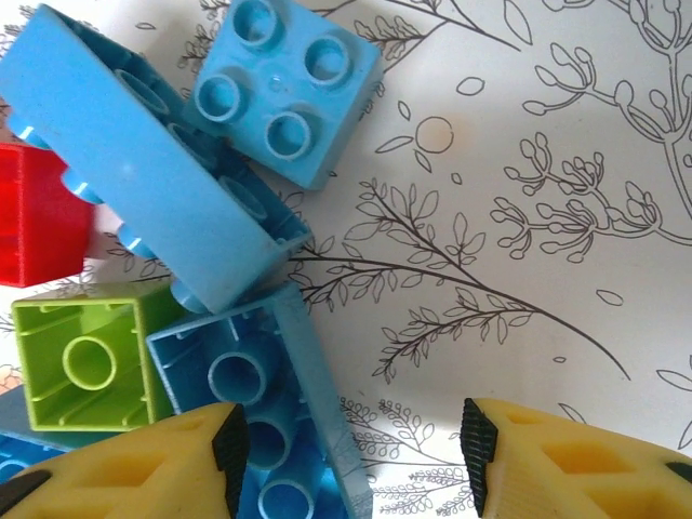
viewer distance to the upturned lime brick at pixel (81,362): 10.0 cm
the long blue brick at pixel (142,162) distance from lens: 7.8 cm
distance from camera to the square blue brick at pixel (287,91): 8.5 cm
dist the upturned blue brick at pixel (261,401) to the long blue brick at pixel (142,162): 5.7 cm
